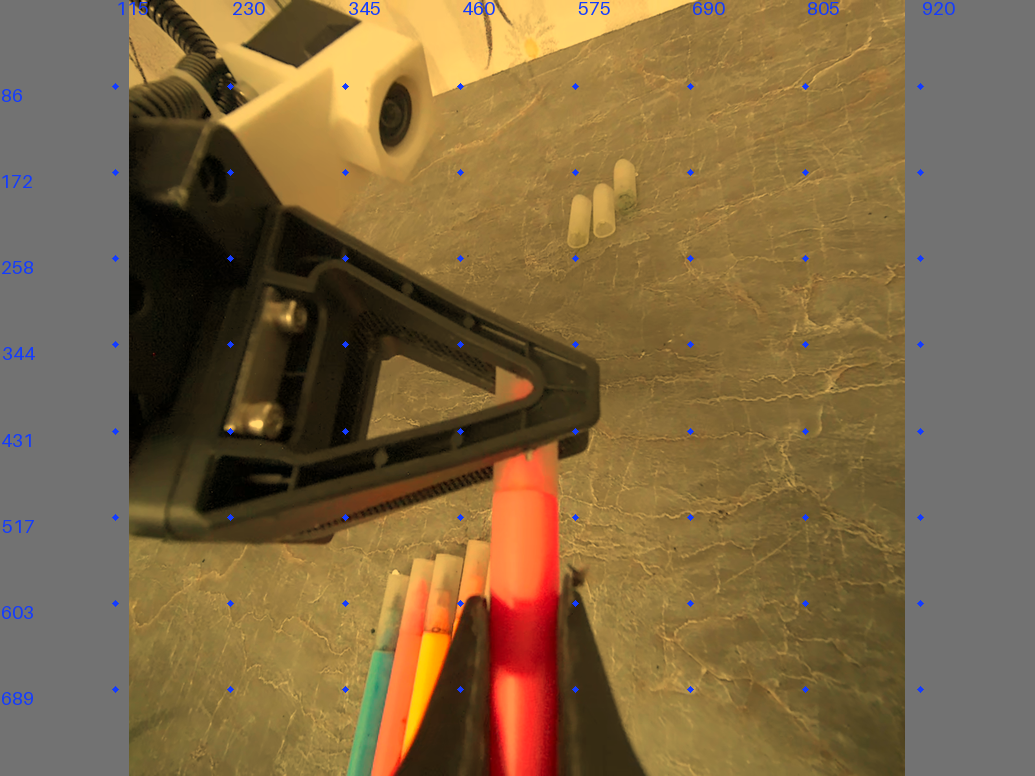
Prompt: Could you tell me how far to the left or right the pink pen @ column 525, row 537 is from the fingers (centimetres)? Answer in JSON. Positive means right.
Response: {"right_cm": 0.2}

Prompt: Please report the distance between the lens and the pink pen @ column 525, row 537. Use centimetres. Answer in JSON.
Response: {"answer_cm": 8.8}

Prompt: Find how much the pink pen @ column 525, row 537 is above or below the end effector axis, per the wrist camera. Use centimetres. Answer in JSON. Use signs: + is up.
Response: {"up_cm": 2.0}

